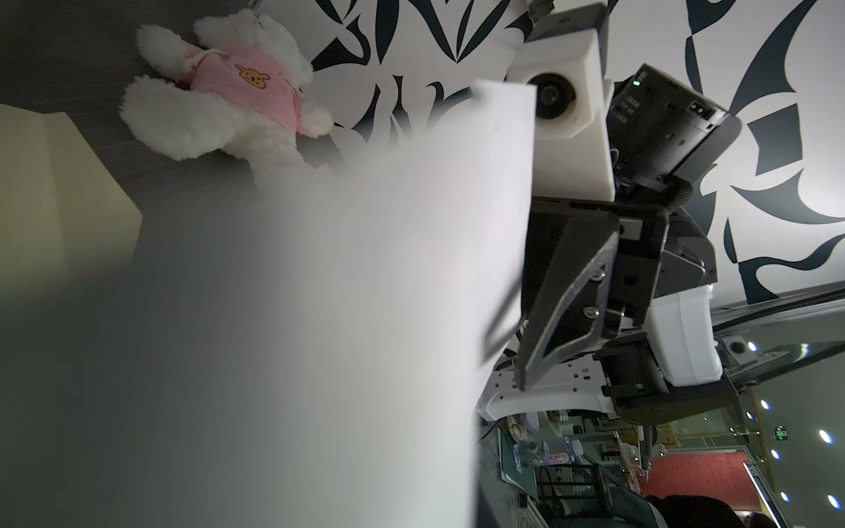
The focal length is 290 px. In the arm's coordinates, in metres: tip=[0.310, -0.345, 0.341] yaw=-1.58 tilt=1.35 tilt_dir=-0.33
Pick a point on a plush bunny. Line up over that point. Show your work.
Plush bunny: pixel (229, 100)
Spot straight below the gripper: (111, 483)
Gap right in the image ≈ -0.101 m, ignoring height (the point only appears right of the landing spot because of the viewpoint)
Gap up in the image ≈ 0.343 m
Image right, in the arm's axes = (cos(yaw), sin(yaw)) = (cos(-1.58), sin(-1.58)) = (-0.009, -1.000)
Image up, in the arm's axes = (-sin(yaw), cos(yaw)) = (1.000, -0.009)
Move = gap right × image right + gap up × image up = -0.101 × (-0.009, -1.000) + 0.343 × (1.000, -0.009) = (0.344, 0.098) m
Goal = tip + move = (0.310, -0.345) + (0.344, 0.098) = (0.654, -0.247) m
Length of the move = √(0.344² + 0.098²) = 0.358 m
Already lined up (within 0.02 m)? 0.358 ≥ 0.02, so no
